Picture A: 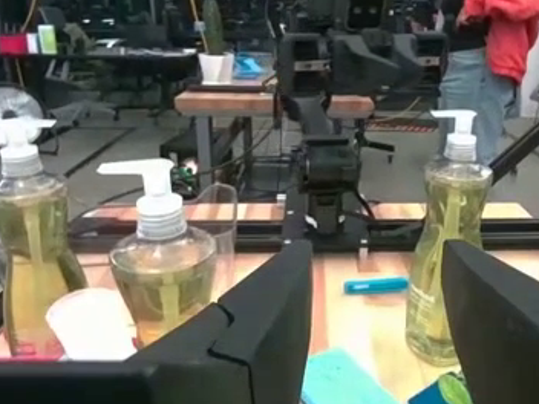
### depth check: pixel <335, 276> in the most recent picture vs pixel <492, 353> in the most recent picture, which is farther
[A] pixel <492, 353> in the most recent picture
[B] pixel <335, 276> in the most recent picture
[B] pixel <335, 276> in the most recent picture

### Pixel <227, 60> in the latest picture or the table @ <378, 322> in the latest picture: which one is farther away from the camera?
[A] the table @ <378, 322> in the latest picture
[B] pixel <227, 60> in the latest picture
[B] pixel <227, 60> in the latest picture

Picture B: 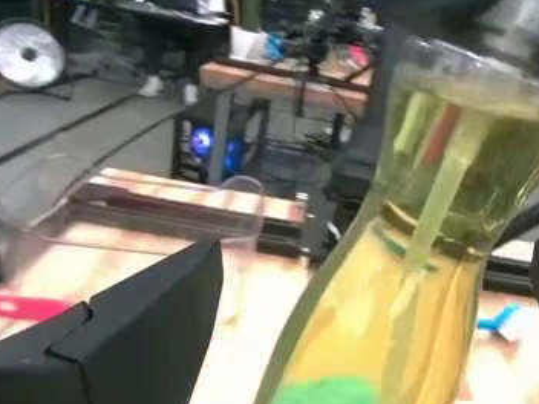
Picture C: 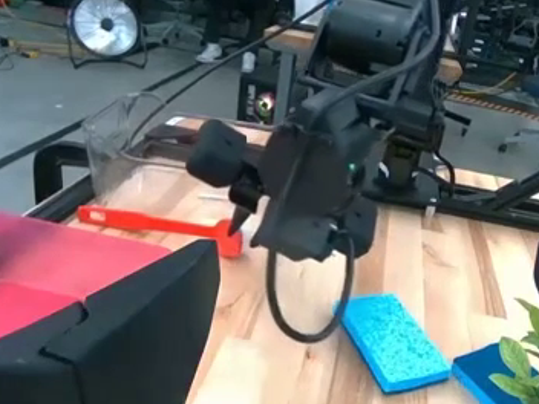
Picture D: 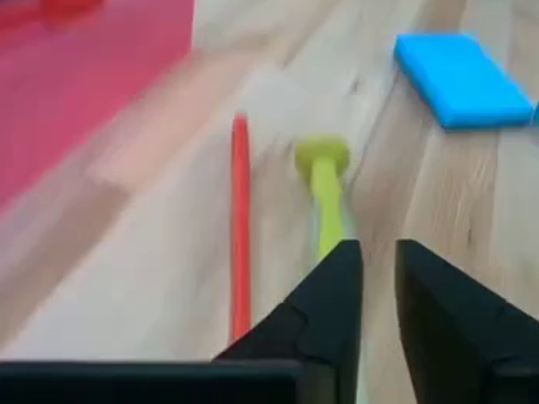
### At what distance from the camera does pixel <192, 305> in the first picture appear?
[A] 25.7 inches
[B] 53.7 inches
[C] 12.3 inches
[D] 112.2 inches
[C] 12.3 inches

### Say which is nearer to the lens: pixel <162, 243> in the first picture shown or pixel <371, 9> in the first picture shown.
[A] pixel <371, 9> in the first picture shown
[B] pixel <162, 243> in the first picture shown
[B] pixel <162, 243> in the first picture shown

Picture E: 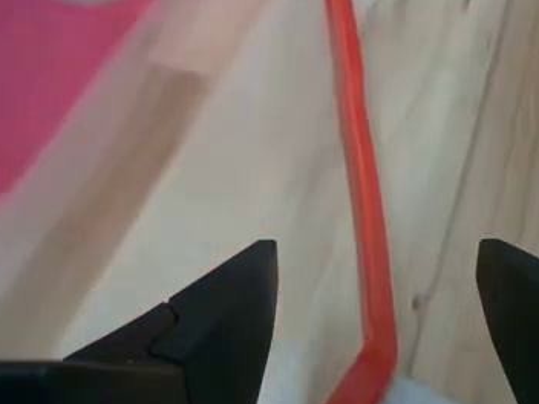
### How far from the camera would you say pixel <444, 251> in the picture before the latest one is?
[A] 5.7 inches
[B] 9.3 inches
[B] 9.3 inches

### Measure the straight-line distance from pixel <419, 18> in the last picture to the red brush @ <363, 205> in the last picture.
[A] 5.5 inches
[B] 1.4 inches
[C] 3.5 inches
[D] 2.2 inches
[C] 3.5 inches

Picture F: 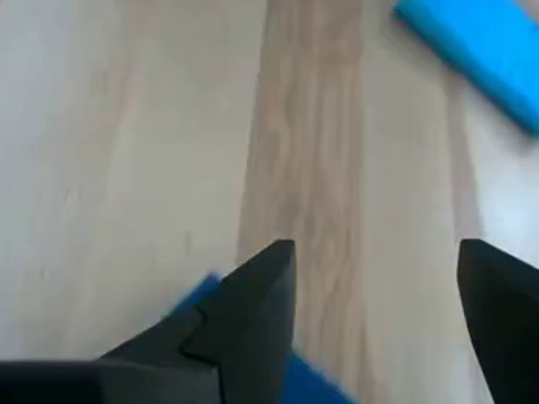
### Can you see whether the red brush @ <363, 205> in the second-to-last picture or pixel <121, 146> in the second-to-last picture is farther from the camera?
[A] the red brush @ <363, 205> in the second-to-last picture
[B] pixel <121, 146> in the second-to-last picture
[B] pixel <121, 146> in the second-to-last picture

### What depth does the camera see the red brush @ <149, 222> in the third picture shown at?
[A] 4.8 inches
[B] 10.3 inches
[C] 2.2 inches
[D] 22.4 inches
[D] 22.4 inches

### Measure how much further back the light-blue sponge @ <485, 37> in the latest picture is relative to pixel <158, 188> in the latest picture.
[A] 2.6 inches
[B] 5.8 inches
[A] 2.6 inches

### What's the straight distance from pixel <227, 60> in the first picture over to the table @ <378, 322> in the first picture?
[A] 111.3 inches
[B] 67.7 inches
[B] 67.7 inches

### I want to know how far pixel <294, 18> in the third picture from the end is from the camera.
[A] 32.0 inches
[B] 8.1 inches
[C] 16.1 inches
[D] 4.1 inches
[C] 16.1 inches

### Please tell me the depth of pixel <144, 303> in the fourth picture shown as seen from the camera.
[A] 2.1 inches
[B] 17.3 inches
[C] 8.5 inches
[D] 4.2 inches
[C] 8.5 inches

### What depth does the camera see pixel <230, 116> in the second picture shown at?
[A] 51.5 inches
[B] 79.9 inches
[B] 79.9 inches

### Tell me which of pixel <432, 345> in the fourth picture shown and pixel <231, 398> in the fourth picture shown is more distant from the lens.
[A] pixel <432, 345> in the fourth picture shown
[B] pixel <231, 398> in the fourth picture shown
[A] pixel <432, 345> in the fourth picture shown

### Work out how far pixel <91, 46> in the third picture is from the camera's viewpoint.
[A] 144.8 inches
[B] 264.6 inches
[A] 144.8 inches

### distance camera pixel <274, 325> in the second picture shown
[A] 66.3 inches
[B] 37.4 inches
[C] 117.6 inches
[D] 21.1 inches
[D] 21.1 inches

